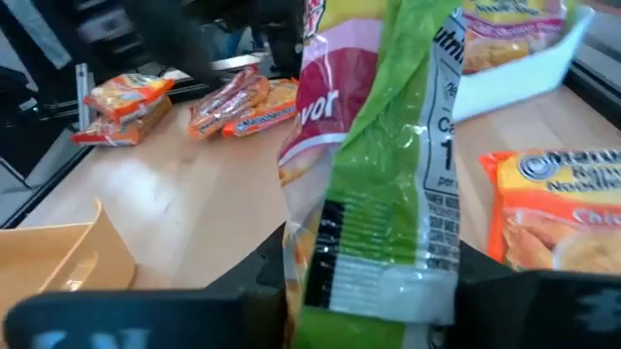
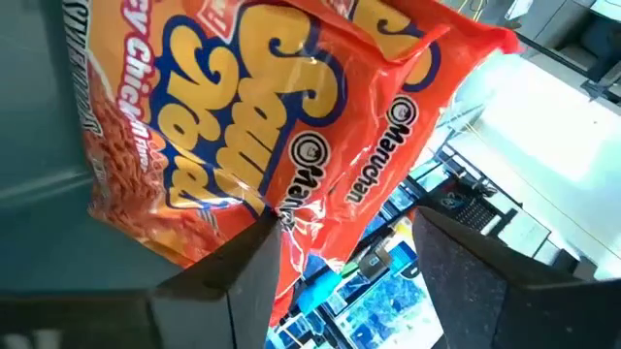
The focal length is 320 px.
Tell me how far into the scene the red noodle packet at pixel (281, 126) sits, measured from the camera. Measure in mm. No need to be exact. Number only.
100
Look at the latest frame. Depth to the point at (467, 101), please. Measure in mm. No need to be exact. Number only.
3713
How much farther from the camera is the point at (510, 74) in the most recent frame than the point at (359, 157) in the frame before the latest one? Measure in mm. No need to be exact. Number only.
3477
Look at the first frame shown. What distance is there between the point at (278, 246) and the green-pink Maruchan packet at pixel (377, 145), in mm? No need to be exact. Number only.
35
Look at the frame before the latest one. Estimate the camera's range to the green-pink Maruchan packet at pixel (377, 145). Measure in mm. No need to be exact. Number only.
58
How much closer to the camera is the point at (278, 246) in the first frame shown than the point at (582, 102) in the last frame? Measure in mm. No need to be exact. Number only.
2950
